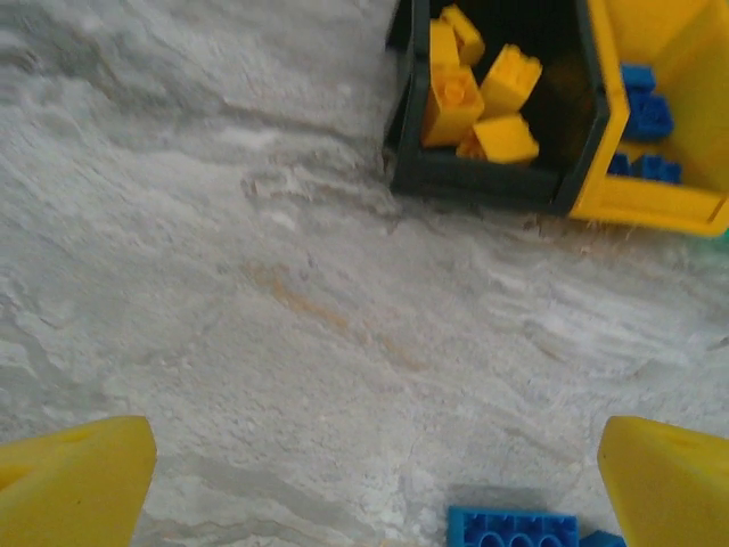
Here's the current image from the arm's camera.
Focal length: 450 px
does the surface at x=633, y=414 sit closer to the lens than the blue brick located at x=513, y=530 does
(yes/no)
No
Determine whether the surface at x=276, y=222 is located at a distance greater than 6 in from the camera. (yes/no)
Yes
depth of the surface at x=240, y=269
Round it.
26 cm
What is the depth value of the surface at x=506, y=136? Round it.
30 cm
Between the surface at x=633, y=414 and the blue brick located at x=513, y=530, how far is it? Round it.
12 cm
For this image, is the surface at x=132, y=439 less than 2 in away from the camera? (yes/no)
No
